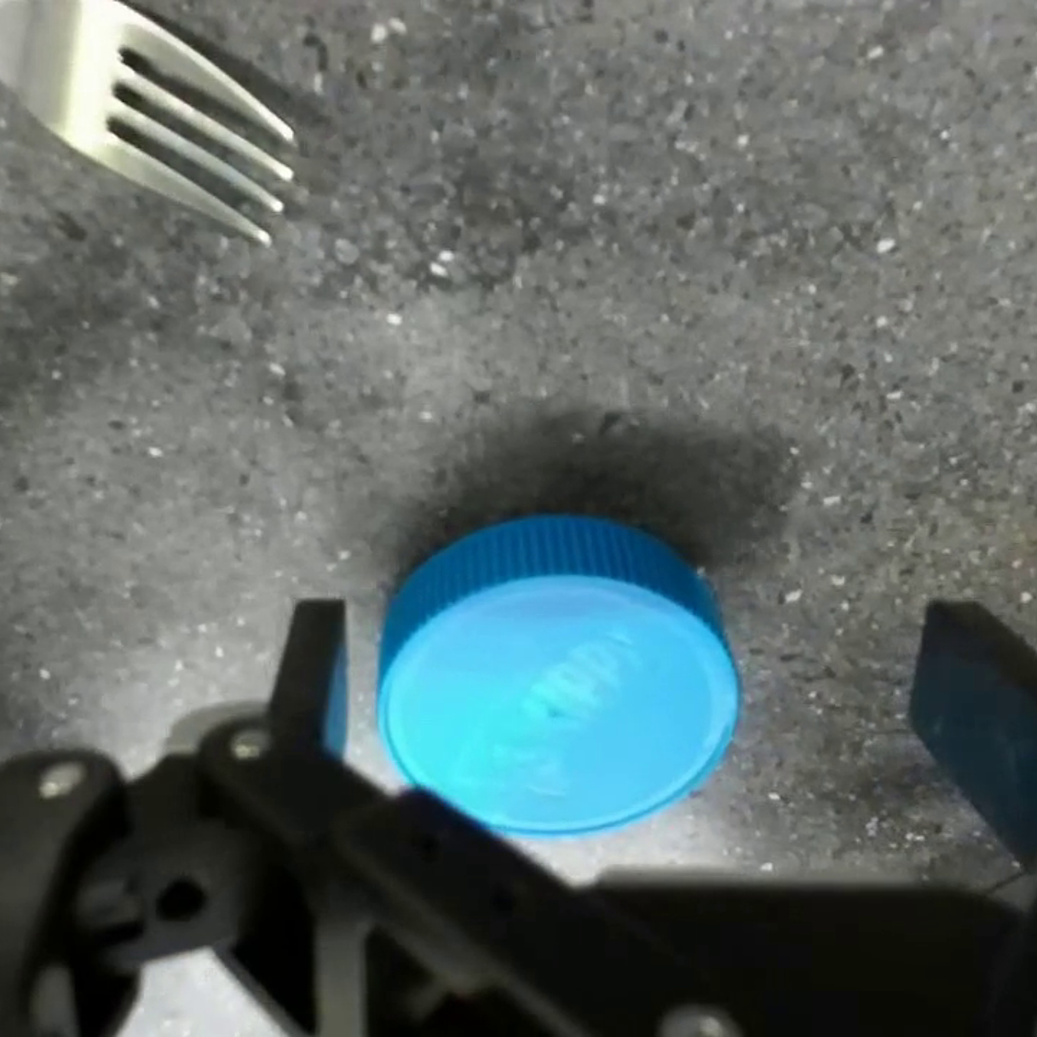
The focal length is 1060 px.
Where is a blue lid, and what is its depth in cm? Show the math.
Position in the image: (558, 700)
Endpoints: (380, 675), (736, 675)
Apparent size = 736 - 380 = 356 px
Actual size: about 6.5 cm
Distance = focal length * actual size / apparent size = 1060 * 6.5 / 356 = 19.4 cm
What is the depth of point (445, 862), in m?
0.089
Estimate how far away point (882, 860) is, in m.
0.261
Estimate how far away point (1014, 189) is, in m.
0.167
